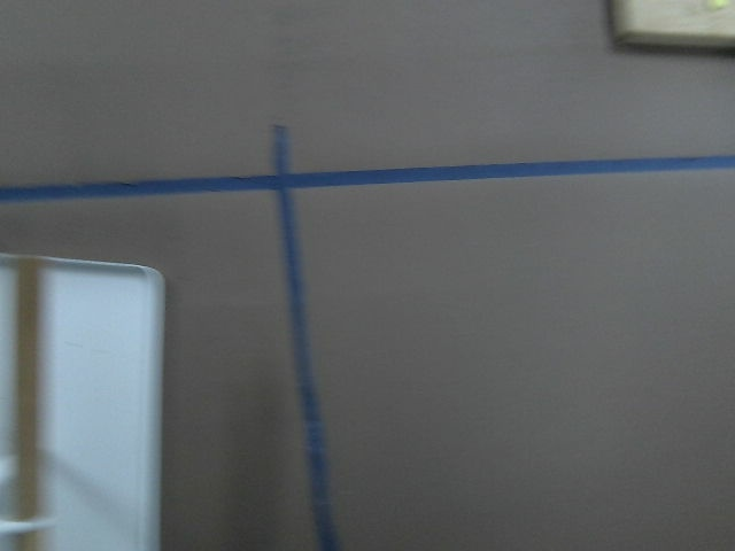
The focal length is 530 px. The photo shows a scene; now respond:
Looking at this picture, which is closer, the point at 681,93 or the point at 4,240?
the point at 4,240

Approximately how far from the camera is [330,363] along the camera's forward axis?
1.201 feet

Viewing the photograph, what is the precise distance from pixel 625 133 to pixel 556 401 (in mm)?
207

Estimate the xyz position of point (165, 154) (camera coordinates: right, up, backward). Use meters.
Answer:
(-0.134, 0.083, -0.355)

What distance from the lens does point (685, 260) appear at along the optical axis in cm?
40.7

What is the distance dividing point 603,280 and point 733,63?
204mm

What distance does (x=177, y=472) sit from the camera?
1.149ft

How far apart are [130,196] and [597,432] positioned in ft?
1.206

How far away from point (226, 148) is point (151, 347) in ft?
0.463

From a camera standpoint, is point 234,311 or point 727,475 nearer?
point 234,311

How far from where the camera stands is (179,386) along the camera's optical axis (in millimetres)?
352

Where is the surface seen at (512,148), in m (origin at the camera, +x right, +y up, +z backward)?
(0.106, 0.095, -0.390)

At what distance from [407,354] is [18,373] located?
0.822 feet

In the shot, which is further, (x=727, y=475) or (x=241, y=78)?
(x=727, y=475)

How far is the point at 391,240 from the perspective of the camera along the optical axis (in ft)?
1.230

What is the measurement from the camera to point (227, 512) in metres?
0.354

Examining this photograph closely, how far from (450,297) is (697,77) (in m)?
0.262

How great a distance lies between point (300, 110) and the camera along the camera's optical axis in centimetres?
36.9

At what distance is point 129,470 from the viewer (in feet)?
1.131

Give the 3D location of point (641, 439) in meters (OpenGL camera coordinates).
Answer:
(0.203, -0.119, -0.397)

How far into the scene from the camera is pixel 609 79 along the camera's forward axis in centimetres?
40.2
